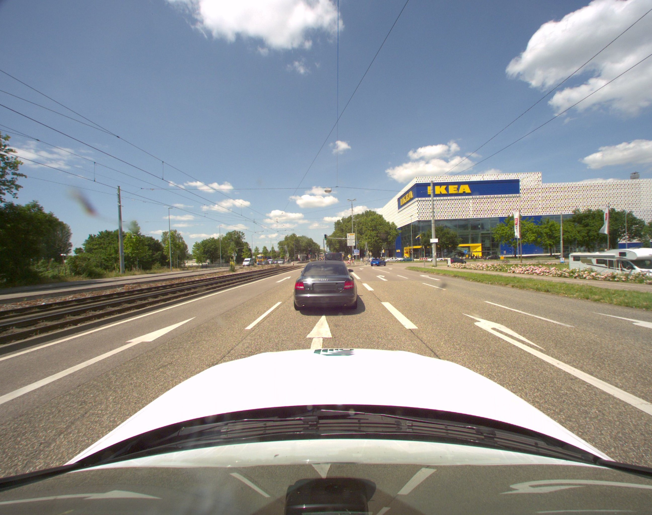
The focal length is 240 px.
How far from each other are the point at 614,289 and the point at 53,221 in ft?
131

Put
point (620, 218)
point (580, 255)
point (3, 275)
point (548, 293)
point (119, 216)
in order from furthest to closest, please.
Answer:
1. point (620, 218)
2. point (119, 216)
3. point (580, 255)
4. point (3, 275)
5. point (548, 293)

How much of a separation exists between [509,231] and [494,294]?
85219 millimetres

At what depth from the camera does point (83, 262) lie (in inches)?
1084

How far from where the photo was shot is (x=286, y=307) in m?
7.55

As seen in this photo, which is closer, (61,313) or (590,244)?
(61,313)

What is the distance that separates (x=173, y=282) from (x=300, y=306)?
1686 centimetres

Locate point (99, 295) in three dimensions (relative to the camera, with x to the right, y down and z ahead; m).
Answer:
(-12.17, 2.03, 12.85)

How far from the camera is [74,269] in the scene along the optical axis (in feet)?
88.1

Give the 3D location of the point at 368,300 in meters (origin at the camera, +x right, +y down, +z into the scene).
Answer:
(1.31, 1.54, 8.45)

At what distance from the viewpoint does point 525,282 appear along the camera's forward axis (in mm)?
11572

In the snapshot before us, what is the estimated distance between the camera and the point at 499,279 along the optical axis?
13.2 metres

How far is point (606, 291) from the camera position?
8.13m

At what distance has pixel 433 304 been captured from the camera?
7.59 m

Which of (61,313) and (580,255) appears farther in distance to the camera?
(580,255)

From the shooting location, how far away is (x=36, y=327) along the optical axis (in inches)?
263

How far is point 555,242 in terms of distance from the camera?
258 ft

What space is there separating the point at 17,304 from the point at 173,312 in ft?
27.8

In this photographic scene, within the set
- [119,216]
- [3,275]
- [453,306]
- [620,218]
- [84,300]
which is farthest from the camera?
[620,218]

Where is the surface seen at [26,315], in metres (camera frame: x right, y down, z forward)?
(-9.93, 1.91, 7.96)

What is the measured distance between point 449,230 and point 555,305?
7955cm

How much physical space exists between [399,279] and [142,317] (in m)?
13.7

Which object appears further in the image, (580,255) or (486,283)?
(580,255)
